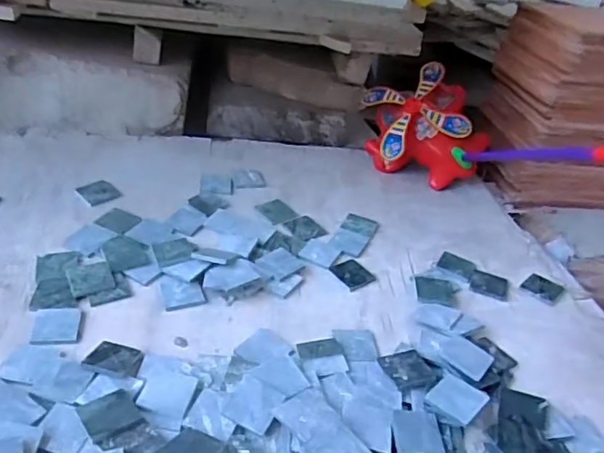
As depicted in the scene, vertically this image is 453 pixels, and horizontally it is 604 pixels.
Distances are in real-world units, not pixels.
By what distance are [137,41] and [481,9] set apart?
74.2 cm

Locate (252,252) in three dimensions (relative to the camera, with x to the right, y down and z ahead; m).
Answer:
(-0.070, 0.036, 0.794)

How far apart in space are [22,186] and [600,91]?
92.4 cm

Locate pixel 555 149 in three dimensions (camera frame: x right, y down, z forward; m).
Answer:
(0.437, -0.132, 0.983)

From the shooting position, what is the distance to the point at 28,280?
2.348ft

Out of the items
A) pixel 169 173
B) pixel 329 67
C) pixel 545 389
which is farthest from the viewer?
pixel 329 67

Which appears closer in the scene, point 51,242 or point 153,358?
point 153,358

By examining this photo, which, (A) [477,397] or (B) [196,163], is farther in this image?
(B) [196,163]

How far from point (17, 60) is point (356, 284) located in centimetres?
69.6

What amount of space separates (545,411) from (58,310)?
0.566 metres

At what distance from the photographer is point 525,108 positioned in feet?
3.344

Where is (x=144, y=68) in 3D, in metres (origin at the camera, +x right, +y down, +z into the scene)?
(-0.277, -0.277, 0.988)

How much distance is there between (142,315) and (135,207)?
231 millimetres

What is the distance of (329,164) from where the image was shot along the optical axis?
3.432 feet

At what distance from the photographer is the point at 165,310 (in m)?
0.698

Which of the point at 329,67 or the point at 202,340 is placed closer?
the point at 202,340

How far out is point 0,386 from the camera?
580 mm

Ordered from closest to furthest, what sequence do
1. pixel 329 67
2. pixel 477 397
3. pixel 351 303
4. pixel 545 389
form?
pixel 477 397 < pixel 545 389 < pixel 351 303 < pixel 329 67

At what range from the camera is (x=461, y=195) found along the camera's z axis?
3.295 ft

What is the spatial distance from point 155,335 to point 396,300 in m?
0.311

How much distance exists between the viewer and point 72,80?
98.8 cm

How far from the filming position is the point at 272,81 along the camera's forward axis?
1.149m

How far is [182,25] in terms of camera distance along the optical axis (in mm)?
1004
